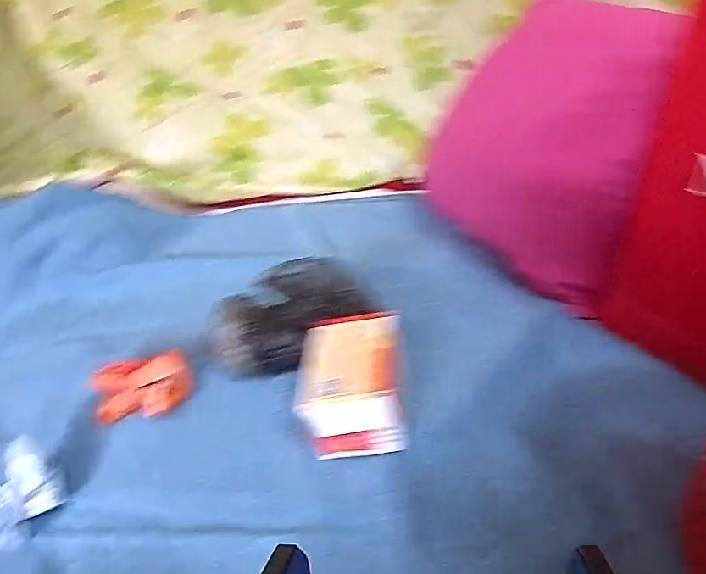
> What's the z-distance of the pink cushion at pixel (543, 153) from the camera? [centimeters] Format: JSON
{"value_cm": 46.8}
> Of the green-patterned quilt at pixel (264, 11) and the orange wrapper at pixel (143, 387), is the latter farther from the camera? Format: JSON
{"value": false}
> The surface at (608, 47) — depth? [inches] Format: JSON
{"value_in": 17.7}
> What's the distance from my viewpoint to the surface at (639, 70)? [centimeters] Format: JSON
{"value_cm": 40.9}
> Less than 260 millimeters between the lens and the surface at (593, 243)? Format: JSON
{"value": false}
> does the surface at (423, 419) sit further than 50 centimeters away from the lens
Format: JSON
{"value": false}
